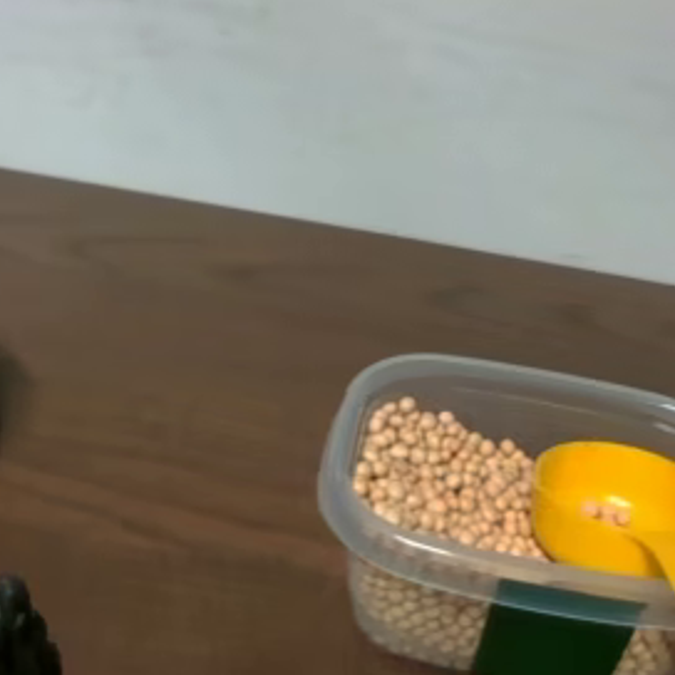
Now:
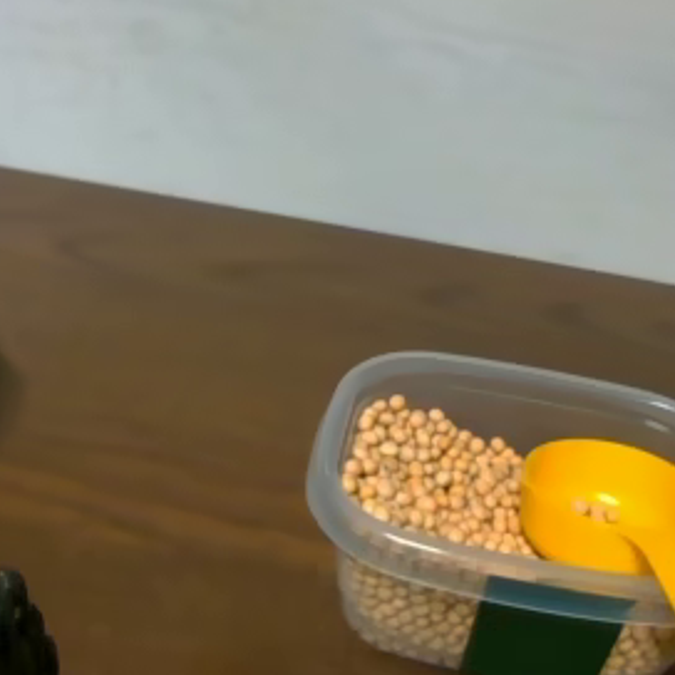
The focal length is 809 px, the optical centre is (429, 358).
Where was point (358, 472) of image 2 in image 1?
[369, 475]
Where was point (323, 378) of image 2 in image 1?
[332, 380]
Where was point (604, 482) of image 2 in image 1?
[614, 485]
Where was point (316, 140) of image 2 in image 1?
[324, 142]
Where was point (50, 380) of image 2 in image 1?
[61, 383]
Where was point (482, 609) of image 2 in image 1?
[493, 611]
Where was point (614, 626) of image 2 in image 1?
[625, 629]
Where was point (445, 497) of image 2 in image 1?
[455, 500]
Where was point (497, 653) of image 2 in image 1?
[508, 656]
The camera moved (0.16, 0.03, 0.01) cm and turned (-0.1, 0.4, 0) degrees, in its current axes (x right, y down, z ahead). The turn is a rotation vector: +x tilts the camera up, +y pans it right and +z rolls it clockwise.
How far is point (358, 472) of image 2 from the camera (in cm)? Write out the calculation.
Match in image 1: (369, 475)
Lens distortion: small
With the camera's turn undone = (369, 475) rotated by (0.1, -0.4, 0) degrees = (363, 474)
Disparity in x = 363 - 358 = 5 px, too small to triangulate
Estimated depth ~ 28.0 cm
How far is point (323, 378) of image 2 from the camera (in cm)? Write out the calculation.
Match in image 1: (332, 380)
Lens distortion: small
With the camera's turn undone = (332, 380) rotated by (0.1, -0.4, 0) degrees = (326, 379)
Disparity in x = 326 - 323 = 3 px, too small to triangulate
Estimated depth ~ 43.6 cm
